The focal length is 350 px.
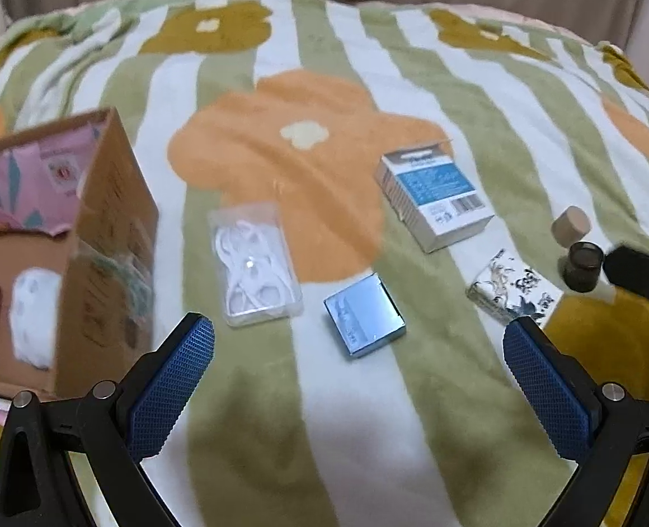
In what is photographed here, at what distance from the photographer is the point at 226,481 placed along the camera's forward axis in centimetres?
15.6

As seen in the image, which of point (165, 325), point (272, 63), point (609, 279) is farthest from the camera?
point (272, 63)

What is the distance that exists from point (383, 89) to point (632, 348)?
1.217 ft

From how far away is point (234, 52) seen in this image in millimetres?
437

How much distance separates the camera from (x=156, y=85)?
1.178 feet

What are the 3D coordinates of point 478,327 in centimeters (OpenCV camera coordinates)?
(10.4, 4.7, 22.0)

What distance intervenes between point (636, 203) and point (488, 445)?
0.349 m

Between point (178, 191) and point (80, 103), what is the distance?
0.277 m

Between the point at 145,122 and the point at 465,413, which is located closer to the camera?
the point at 465,413

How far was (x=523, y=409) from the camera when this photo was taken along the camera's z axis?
0.573ft

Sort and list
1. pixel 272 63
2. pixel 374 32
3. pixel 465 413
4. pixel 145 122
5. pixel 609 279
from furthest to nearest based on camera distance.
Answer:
pixel 374 32
pixel 272 63
pixel 145 122
pixel 465 413
pixel 609 279

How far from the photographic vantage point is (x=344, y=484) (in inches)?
6.32

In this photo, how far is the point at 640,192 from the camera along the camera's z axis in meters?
0.284

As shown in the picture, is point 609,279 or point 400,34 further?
point 400,34

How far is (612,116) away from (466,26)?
0.395 metres

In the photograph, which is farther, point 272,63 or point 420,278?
point 272,63

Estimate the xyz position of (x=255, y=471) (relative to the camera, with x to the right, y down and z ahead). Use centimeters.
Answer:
(-4.0, 11.5, 16.3)

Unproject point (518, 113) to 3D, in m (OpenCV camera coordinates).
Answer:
(0.222, -0.169, 0.324)

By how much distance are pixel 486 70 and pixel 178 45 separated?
0.487 m

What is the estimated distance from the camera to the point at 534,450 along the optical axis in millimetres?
153

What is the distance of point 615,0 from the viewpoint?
0.592 m

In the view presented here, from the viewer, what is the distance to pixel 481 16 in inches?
25.39

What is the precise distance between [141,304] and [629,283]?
0.827ft
